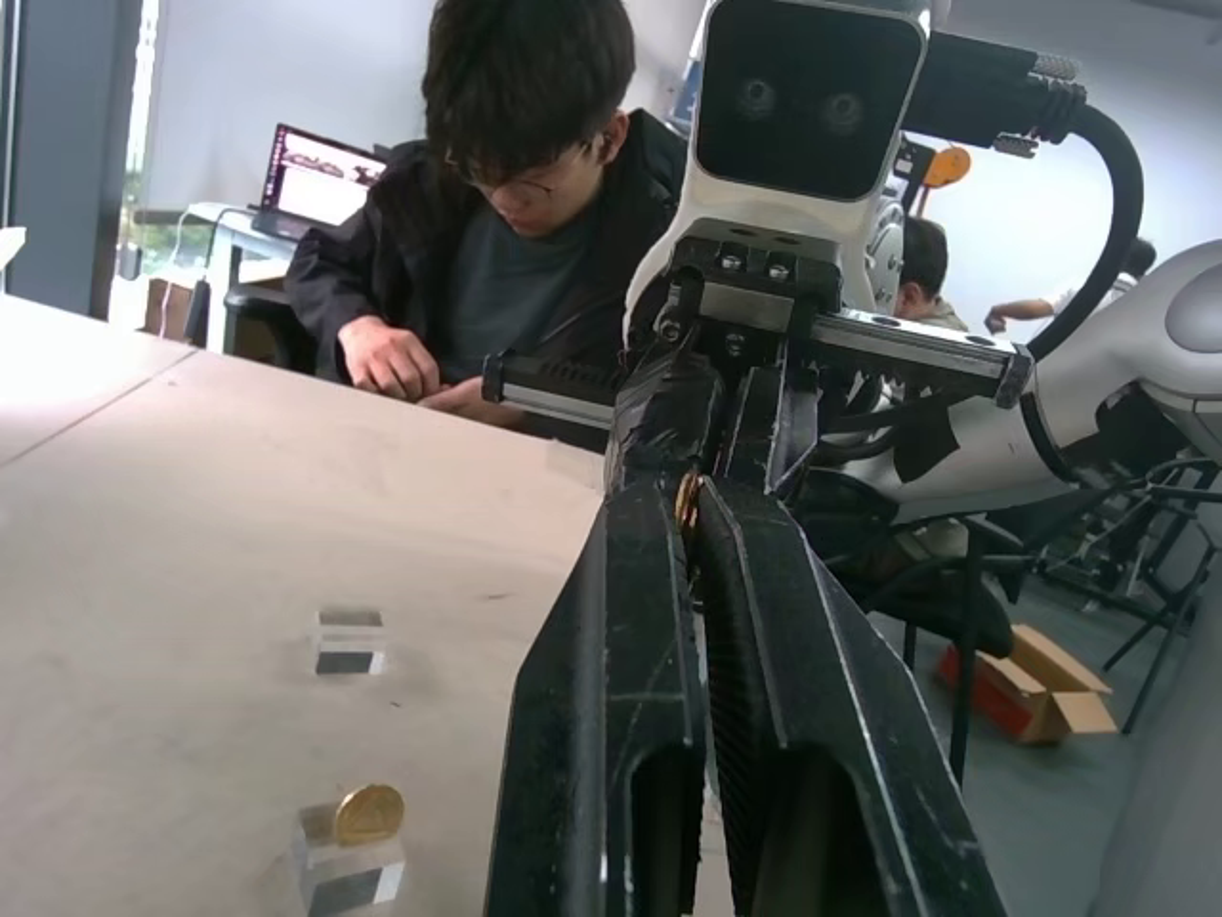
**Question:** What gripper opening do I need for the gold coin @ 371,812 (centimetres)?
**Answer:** approx. 2.1 centimeters

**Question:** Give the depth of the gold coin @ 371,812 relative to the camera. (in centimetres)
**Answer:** approx. 23.7 centimeters

